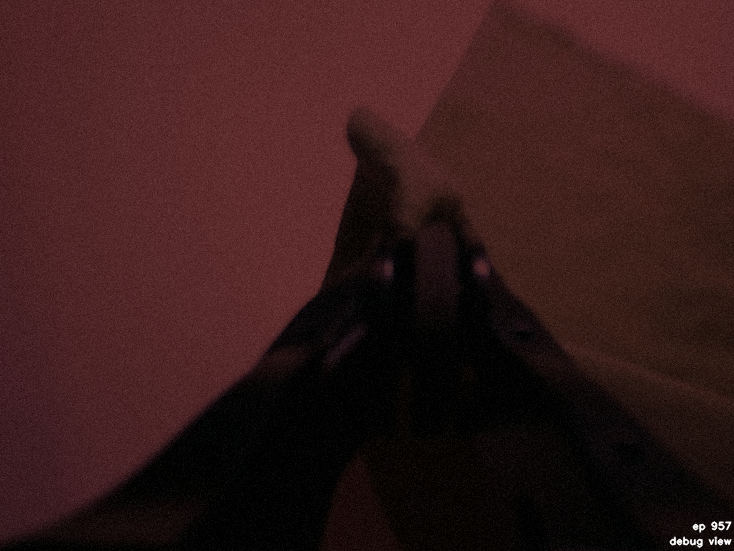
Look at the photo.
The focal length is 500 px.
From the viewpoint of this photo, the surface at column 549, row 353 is 7.9 centimeters away.
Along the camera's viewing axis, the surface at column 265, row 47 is 34.2 centimeters out.
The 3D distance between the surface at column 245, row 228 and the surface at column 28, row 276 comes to 10.6 centimeters.
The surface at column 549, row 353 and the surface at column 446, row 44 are 33.0 centimeters apart.
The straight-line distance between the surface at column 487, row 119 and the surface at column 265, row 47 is 15.6 centimeters.
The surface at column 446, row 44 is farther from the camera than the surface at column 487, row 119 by 5.4 centimeters.
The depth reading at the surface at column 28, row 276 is 26.4 centimeters.
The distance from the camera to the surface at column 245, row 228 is 28.3 centimeters.
